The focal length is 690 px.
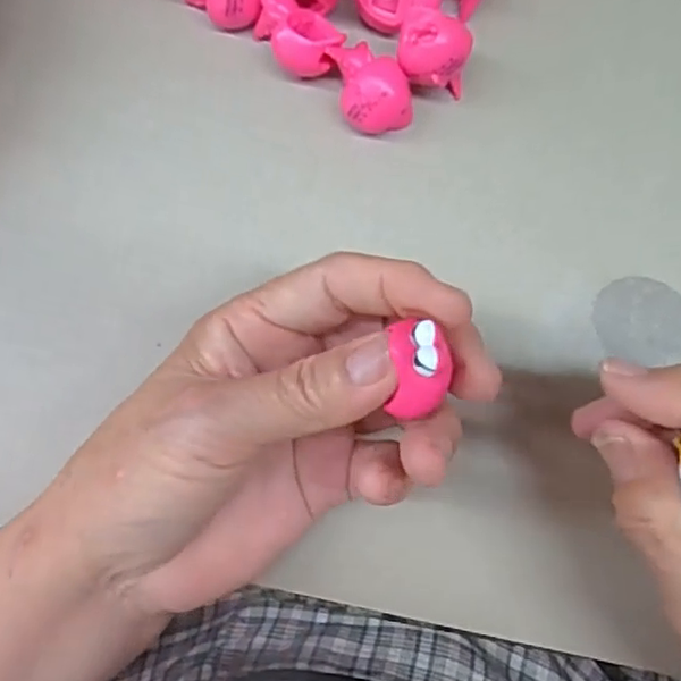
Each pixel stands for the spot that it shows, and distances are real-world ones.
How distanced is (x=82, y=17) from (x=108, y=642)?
22.6 cm

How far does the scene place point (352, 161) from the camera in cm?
26.1

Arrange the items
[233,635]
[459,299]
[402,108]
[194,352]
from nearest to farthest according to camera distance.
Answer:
[459,299] → [194,352] → [402,108] → [233,635]

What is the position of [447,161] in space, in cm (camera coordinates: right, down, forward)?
(4.0, -6.7, 26.1)

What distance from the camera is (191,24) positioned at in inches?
10.33

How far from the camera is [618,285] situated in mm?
256

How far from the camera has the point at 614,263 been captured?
25.8cm

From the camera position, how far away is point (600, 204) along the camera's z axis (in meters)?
0.264

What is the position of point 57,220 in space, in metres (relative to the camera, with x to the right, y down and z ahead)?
(-0.105, -0.044, 0.257)

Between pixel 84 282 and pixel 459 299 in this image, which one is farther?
pixel 84 282

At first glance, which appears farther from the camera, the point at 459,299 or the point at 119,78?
the point at 119,78

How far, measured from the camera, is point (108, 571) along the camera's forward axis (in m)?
0.197

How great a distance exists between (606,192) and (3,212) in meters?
0.227

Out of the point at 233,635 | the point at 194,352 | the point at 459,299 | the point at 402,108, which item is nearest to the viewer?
the point at 459,299

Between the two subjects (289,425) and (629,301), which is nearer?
(289,425)

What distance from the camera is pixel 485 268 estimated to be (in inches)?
10.20

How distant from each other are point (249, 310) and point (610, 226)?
144 millimetres

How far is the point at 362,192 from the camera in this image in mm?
263

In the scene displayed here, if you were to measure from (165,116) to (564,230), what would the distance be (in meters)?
0.155

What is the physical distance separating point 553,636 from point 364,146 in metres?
0.189

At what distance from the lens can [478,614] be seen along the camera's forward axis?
0.819 ft

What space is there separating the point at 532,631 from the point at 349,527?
0.075 m

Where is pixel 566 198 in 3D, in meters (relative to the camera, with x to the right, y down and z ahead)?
(0.086, -0.054, 0.263)
